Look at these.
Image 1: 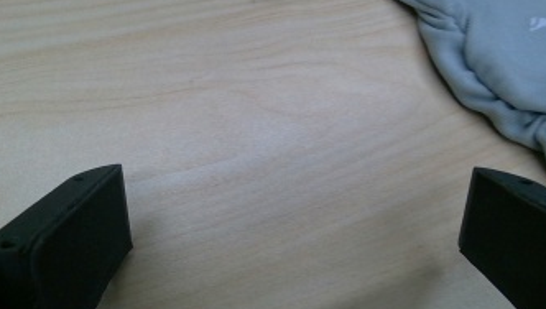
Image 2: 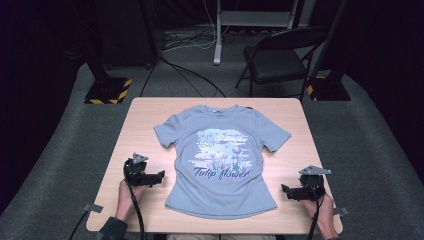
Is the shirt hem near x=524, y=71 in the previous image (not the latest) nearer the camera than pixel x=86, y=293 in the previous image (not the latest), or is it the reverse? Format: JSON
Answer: {"value": "pixel x=86, y=293 in the previous image (not the latest)"}
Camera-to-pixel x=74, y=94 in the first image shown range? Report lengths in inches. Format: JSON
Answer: {"value_in": 4.7}
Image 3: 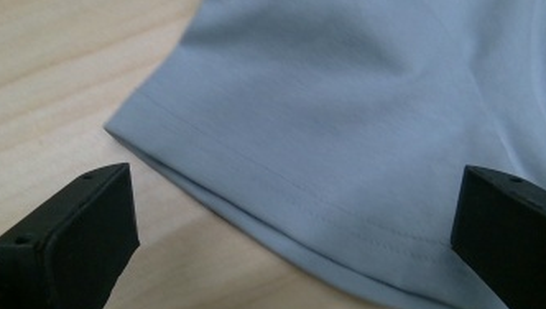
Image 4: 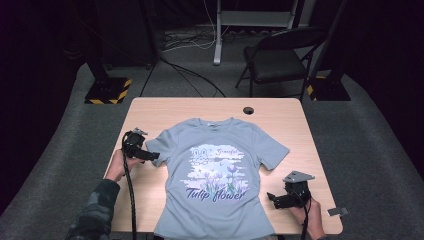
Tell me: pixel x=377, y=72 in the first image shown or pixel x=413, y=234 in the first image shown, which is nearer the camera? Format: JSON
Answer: {"value": "pixel x=413, y=234 in the first image shown"}
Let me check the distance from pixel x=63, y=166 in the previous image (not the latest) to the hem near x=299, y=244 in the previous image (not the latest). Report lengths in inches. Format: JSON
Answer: {"value_in": 3.4}
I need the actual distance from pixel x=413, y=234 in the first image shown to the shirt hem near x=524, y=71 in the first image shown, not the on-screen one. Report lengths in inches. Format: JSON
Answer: {"value_in": 3.0}
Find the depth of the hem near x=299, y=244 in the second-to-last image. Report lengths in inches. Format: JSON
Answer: {"value_in": 4.8}
